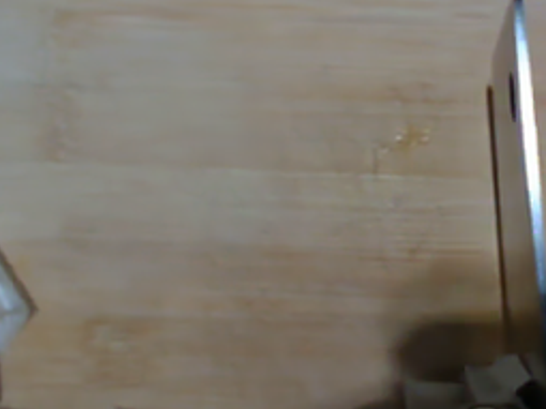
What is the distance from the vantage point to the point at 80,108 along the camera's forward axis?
0.259 meters

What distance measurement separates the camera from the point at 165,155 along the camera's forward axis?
0.258m

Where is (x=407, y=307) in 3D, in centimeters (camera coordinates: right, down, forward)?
(3.6, 2.7, 25.5)

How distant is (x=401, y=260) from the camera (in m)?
0.255

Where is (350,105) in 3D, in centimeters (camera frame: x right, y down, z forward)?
(2.0, -2.6, 25.4)

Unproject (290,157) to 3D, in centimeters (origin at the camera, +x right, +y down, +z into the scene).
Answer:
(0.5, -1.2, 25.6)

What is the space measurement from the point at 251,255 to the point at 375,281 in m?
0.034

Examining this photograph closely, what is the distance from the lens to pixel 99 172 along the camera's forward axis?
10.22 inches

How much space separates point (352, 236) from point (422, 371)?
40mm

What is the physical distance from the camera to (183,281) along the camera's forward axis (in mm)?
259

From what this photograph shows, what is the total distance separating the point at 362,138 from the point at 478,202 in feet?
0.115

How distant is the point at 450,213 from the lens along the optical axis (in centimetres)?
25.3

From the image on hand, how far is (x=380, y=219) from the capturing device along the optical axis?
25.5 cm

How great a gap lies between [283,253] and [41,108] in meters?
0.074

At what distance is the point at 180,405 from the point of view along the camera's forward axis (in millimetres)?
261

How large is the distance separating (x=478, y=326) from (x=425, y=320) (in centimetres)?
1.4

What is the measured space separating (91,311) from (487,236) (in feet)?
0.348

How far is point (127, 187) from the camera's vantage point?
25.9 cm
